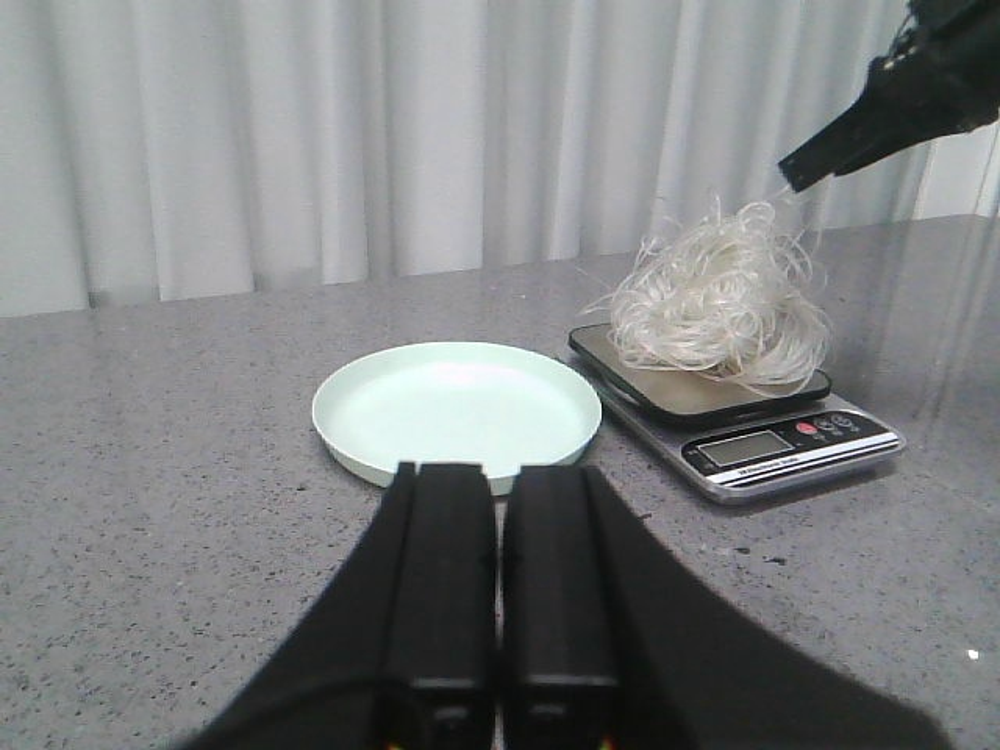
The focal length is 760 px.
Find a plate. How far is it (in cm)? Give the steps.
Position in the image: (497, 407)
Edge pixels: (312, 404), (597, 427)
Apparent size = √((597 - 312)² + (427 - 404)²) = 286 px
True size ≈ 18.0 cm
Depth = focal length · true size / apparent size = 760 · 18.0 / 286 = 47.8 cm
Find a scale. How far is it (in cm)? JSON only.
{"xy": [744, 446], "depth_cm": 44.7}
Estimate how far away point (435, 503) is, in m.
0.102
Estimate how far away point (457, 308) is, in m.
0.711
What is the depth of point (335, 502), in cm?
42.3
